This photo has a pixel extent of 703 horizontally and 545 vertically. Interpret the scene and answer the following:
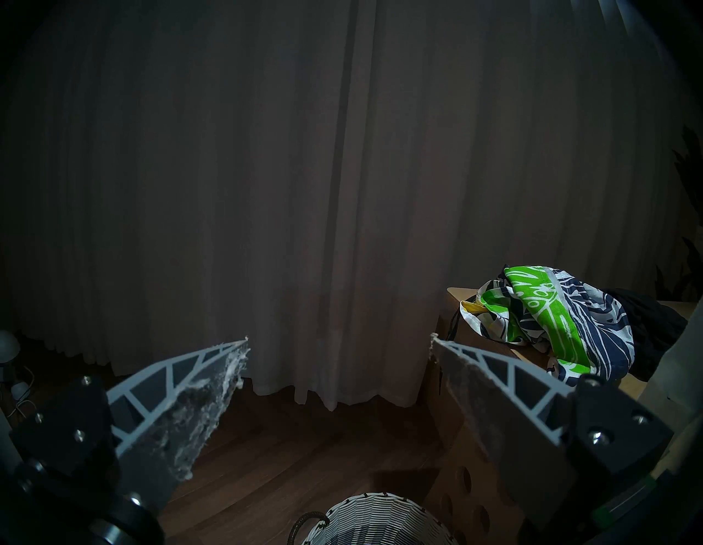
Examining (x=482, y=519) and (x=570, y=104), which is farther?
(x=570, y=104)

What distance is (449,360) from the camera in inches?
3.80

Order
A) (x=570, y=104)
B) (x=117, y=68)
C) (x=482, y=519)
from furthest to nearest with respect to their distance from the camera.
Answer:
(x=570, y=104) → (x=117, y=68) → (x=482, y=519)

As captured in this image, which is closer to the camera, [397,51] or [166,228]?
[397,51]

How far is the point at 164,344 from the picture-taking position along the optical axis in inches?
41.11

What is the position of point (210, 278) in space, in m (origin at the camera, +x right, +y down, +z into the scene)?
(-0.504, 0.028, 0.962)

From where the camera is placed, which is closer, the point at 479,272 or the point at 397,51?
the point at 397,51

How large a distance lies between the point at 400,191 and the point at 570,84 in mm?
846

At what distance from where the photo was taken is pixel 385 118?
2.765ft

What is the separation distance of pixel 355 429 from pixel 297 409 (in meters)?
0.262

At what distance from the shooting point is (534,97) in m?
0.875

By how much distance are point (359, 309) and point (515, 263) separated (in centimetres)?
68.6

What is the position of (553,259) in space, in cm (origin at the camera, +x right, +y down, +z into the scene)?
(88.2, -5.0, 104.5)

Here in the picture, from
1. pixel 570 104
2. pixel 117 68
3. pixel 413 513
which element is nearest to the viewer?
pixel 413 513

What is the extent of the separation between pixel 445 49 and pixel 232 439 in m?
1.599

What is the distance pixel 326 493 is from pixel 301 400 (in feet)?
1.385

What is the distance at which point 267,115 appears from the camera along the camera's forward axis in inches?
32.63

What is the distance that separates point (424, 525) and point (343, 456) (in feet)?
1.733

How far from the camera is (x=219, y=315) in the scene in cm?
102.6

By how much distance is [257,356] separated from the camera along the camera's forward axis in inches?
43.35

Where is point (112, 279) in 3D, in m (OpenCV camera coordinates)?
(-0.947, 0.036, 0.954)

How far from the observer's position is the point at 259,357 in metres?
1.096

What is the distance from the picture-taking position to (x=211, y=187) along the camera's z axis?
870 mm
